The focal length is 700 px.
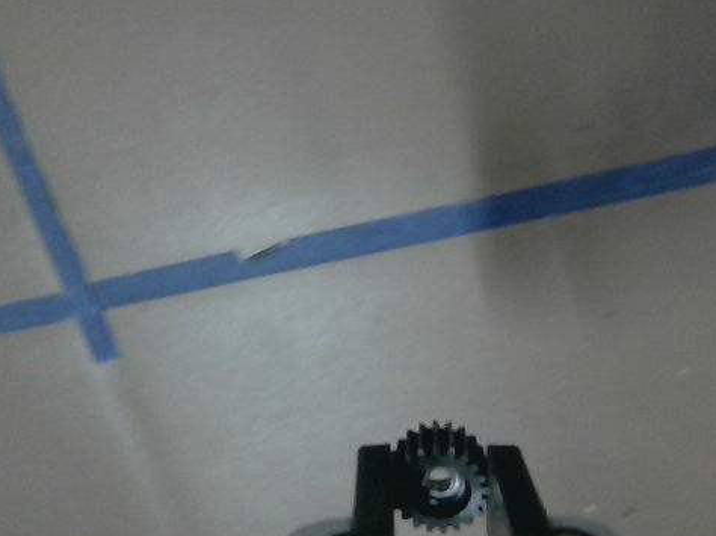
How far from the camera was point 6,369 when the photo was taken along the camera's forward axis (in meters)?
0.240

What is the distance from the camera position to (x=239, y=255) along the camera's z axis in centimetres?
21.4

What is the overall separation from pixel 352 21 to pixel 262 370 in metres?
0.111

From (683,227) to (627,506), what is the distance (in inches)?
3.74

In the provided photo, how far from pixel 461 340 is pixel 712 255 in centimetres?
7.6

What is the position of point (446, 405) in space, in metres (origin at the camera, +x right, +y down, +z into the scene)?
(0.028, 0.043, 0.223)

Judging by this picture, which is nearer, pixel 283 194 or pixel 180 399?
pixel 283 194

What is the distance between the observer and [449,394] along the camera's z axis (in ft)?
0.726

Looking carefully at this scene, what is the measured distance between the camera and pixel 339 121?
195mm

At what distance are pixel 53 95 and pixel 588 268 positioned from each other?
16.2 cm

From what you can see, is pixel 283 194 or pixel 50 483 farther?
pixel 50 483

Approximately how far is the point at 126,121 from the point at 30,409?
109 millimetres

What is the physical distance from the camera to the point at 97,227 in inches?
8.54

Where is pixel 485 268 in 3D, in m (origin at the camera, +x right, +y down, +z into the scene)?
(0.037, 0.000, 0.205)

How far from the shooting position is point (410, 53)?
0.610 ft

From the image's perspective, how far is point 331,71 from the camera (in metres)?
0.191

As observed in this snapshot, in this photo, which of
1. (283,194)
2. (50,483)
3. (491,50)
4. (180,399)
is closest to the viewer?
(491,50)

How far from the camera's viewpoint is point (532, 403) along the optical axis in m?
0.219

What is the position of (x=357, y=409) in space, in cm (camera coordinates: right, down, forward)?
(0.0, 4.5, 22.8)

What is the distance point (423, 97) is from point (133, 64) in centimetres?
8.2

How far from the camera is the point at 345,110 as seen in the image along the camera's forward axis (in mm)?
194

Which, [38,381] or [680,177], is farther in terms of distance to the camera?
[38,381]

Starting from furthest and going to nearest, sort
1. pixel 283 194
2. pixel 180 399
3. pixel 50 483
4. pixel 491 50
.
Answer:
pixel 50 483
pixel 180 399
pixel 283 194
pixel 491 50
